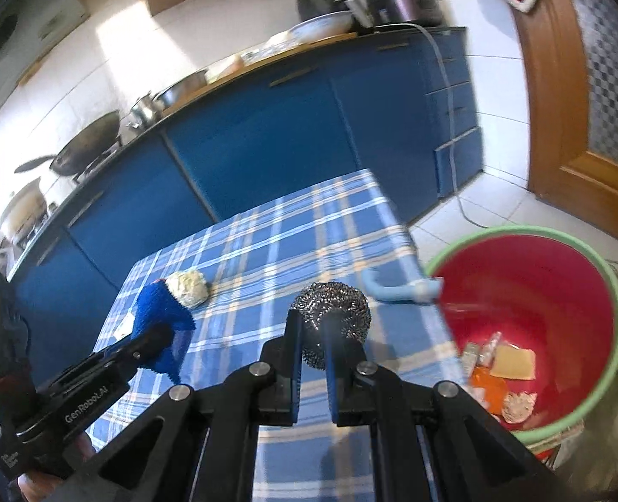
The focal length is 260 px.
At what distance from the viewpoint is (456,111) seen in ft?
2.908

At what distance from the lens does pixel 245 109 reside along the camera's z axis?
58.1cm

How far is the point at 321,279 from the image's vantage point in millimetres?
276

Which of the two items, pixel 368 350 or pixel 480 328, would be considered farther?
pixel 480 328

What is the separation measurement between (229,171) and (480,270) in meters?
0.607

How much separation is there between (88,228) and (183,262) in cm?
38.8

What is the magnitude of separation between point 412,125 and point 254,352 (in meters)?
0.922

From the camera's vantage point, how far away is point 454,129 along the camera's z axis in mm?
926

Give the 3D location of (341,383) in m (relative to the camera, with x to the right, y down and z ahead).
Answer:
(0.010, 0.041, 0.073)

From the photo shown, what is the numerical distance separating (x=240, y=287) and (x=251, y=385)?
0.848ft

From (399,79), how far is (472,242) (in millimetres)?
738

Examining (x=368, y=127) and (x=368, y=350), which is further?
(x=368, y=127)

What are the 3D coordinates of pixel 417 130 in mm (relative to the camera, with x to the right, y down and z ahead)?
(408, -455, 848)

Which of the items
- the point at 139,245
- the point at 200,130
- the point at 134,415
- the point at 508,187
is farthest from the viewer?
the point at 508,187

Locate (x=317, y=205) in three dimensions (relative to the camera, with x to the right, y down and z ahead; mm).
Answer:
(12, -68, 389)

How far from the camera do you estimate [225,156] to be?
62.0cm

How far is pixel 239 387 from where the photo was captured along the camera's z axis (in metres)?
0.067

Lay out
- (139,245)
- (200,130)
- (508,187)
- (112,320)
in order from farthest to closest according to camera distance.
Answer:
(508,187)
(139,245)
(200,130)
(112,320)

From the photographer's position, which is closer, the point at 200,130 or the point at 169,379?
the point at 169,379

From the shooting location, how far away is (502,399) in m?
0.270

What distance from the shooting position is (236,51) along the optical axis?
0.866 meters

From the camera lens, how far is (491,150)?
102.0 centimetres

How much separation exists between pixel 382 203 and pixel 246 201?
466mm
